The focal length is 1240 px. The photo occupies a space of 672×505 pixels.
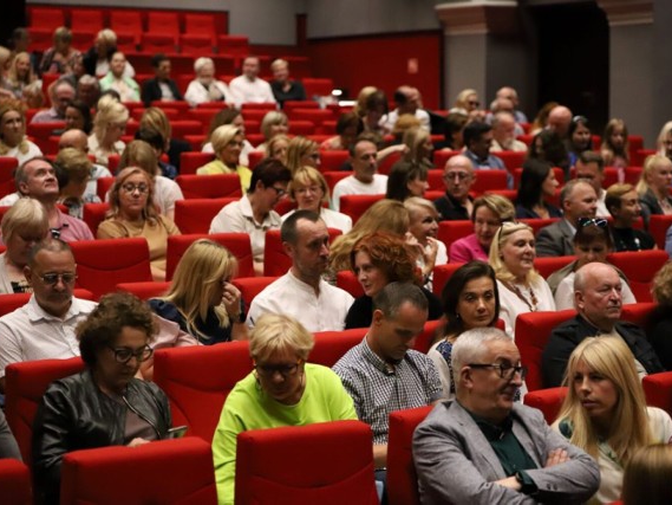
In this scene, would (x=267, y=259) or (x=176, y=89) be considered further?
(x=176, y=89)

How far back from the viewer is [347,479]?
2.75 m

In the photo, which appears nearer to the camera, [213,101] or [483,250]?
[483,250]

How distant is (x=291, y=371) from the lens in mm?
2932

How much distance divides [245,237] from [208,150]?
2.52 meters

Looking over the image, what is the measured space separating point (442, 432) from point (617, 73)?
811 cm

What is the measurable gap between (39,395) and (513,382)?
1.16 m

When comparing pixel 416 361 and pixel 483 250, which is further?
pixel 483 250

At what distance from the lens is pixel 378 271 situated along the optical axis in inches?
150

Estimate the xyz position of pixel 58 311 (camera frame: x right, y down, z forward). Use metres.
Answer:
(-0.79, 0.17, 3.54)

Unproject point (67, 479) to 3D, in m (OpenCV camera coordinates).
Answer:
(-0.54, 0.45, 2.48)

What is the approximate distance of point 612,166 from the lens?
308 inches

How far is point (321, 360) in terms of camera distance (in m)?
3.41

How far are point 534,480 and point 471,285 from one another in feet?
3.10

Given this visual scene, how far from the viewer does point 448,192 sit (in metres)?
5.91

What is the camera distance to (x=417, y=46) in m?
12.6

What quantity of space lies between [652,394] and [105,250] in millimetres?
2163

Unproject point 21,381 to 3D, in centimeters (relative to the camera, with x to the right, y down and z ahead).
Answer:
(-77, 32, 304)

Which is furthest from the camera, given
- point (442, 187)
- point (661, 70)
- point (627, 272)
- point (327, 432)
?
point (661, 70)

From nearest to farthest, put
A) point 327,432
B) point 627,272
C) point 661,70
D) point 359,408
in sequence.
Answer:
point 327,432, point 359,408, point 627,272, point 661,70

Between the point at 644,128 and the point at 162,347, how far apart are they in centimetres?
724

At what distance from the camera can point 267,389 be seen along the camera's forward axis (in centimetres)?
297

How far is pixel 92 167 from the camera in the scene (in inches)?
235
